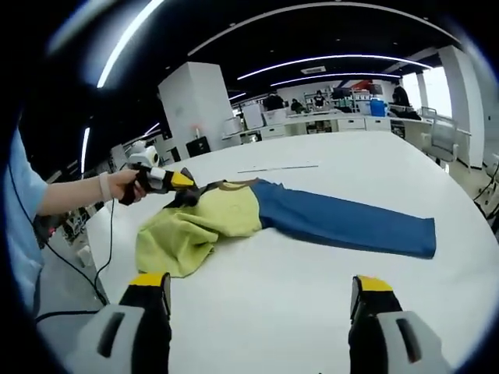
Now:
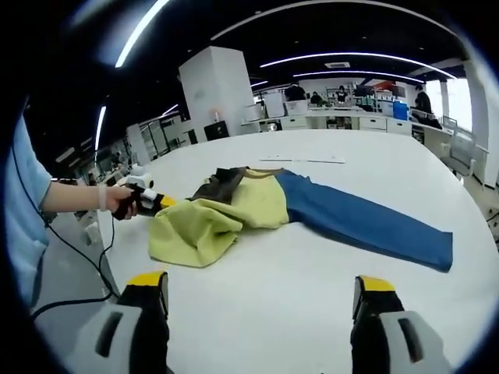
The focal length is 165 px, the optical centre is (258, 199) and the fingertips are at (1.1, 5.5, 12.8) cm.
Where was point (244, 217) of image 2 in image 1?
[219, 228]
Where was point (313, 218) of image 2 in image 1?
[286, 223]
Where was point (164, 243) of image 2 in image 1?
[149, 256]
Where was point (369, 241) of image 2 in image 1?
[346, 239]
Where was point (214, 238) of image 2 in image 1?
[193, 249]
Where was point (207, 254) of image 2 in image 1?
[186, 264]
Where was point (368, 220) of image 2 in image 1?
[343, 218]
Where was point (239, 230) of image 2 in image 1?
[215, 241]
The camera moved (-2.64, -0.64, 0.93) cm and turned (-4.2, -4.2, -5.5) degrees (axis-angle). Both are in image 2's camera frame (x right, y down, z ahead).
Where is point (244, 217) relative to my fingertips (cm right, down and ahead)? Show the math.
In image 1: (219, 228)
Lens distortion: too large to triangulate
Depth: about 26.1 cm
Right of the camera = (x - centre x) * depth / focal length = (244 - 258) * 26.1 / 165 = -2.2 cm
Down from the camera = (y - centre y) * depth / focal length = (217 - 199) * 26.1 / 165 = 2.8 cm
Offset = (right, down, depth) - fingertips = (-2.2, 2.8, 26.1) - (1.1, 5.5, 12.8) = (-3.3, -2.7, 13.3) cm
Between the fingers? no
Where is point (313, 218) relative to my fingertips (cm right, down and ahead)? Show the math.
In image 1: (286, 223)
Lens distortion: too large to triangulate
Depth: about 24.9 cm
Right of the camera: about 8.8 cm
Down from the camera: about 3.0 cm
Offset = (right, down, depth) - fingertips = (8.8, 3.0, 24.9) - (1.1, 5.5, 12.8) = (7.7, -2.5, 12.1) cm
Between the fingers? no
